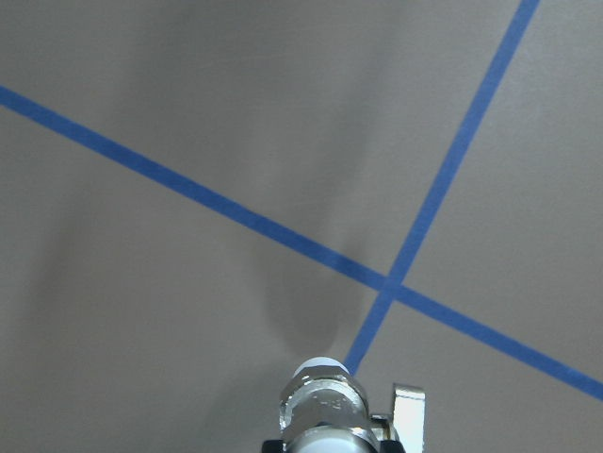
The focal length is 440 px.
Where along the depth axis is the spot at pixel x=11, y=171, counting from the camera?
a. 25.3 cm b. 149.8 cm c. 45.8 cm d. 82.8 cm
a.
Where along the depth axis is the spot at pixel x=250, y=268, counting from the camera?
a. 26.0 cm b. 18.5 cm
a.
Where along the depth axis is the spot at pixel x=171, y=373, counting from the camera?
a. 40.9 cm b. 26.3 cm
b.
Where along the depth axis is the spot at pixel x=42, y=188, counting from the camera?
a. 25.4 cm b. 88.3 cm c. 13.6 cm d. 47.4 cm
a.
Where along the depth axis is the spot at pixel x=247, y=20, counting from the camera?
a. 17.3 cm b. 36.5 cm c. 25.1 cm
c.
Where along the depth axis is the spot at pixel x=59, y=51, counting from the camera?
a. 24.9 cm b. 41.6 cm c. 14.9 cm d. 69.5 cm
a.
